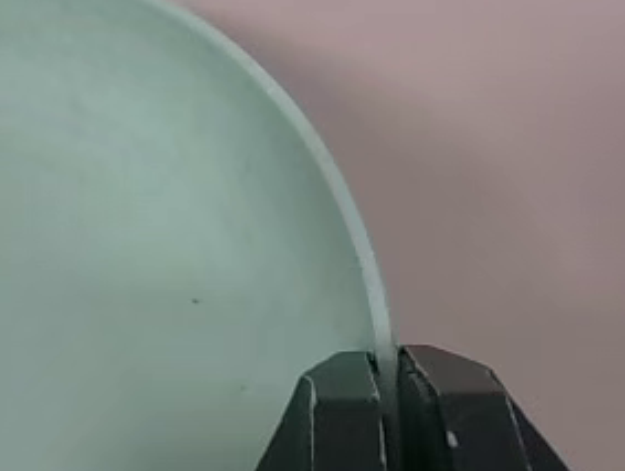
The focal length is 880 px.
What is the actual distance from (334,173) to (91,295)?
4.5 cm

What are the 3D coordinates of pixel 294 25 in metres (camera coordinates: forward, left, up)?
(0.174, 0.004, 0.041)

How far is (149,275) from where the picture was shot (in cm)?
13.5

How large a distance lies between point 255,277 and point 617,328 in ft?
0.21

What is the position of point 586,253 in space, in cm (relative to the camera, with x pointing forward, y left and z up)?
(15.5, -4.8, -0.3)

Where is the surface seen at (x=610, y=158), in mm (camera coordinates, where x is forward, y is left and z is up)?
(161, -54, 14)

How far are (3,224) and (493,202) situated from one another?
86 millimetres

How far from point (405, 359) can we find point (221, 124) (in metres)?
0.05

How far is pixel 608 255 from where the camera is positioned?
0.15m

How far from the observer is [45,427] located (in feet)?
0.42

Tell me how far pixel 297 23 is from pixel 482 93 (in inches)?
1.53

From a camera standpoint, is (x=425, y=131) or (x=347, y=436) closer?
(x=347, y=436)

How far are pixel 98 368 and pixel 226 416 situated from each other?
0.02m

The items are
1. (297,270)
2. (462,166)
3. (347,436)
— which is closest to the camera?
(347,436)

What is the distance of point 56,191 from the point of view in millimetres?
143

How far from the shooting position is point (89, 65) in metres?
0.14

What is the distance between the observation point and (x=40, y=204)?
14.3cm

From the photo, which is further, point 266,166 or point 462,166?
point 462,166

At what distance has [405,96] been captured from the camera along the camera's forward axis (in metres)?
0.17

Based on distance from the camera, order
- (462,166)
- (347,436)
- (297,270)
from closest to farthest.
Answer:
(347,436), (297,270), (462,166)

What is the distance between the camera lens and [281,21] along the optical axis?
0.571ft

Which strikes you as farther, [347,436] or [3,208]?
[3,208]

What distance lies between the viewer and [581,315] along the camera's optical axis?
0.15m
